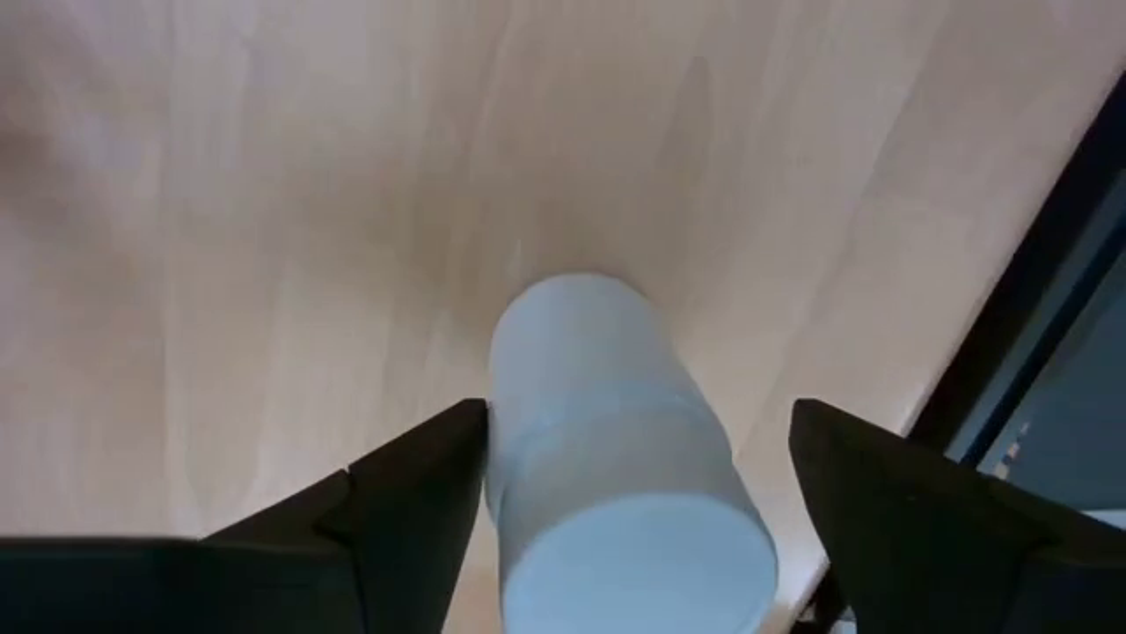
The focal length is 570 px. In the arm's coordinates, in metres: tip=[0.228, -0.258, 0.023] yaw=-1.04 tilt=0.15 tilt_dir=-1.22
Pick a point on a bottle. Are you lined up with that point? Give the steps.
Bottle: at (607, 442)
Going straight down, the gripper lands at: (620, 421)
Error right in the picture ≈ -0.008 m
Error up in the picture ≈ 0.014 m (as if seen from straight overhead; perspective puts the point's pixel below the landing spot)
Picture right, in the arm's axes = (cos(yaw), sin(yaw)) = (cos(-1.04), sin(-1.04)) = (0.506, -0.862)
Picture up, in the arm's axes = (-sin(yaw), cos(yaw)) = (0.862, 0.506)
Move = error right × picture right + error up × picture up = -0.008 × (0.506, -0.862) + 0.014 × (0.862, 0.506) = (0.008, 0.014) m
Target = tip + move = (0.228, -0.258) + (0.008, 0.014) = (0.236, -0.244) m
Distance to move = √(0.008² + 0.014²) = 0.016 m
Lined up (within 0.02 m)? 0.016 < 0.02, so yes
